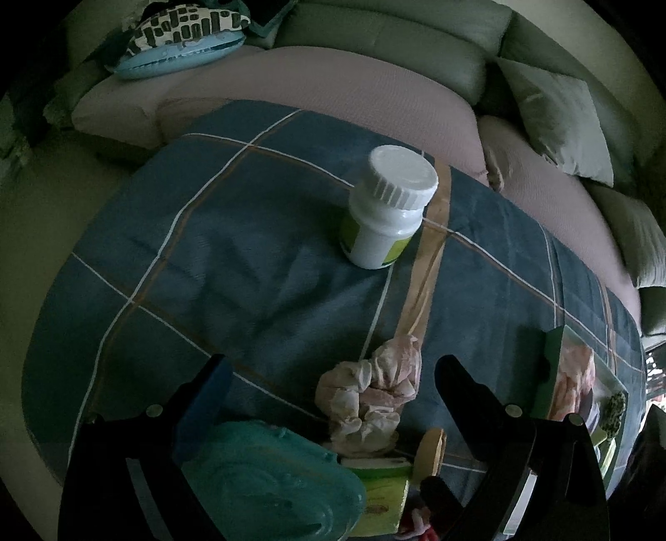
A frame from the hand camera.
Measured from the camera, point (377, 107) is 381 mm away.
The camera depth at point (256, 435) is 94 mm.
The depth of point (336, 505) is 80 mm.
In this image, the depth of point (294, 83) is roughly 393 mm.
In this image, point (487, 233) is behind point (354, 192) by roughly 86 mm.
The depth of point (460, 246) is 246 mm.
